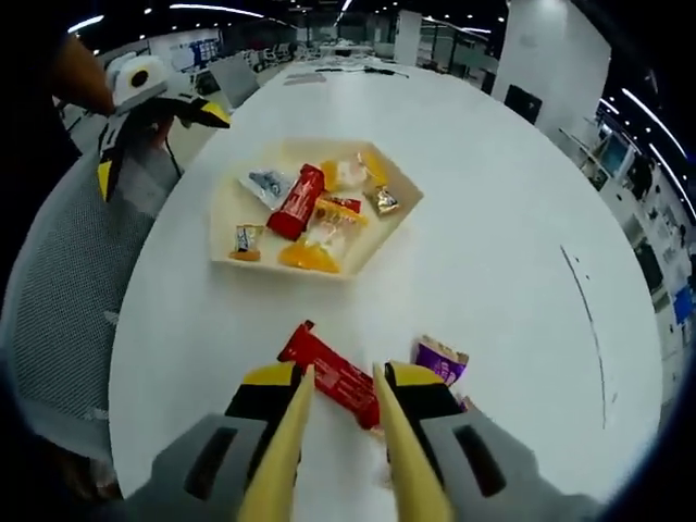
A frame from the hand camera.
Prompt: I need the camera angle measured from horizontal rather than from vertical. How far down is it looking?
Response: about 56°

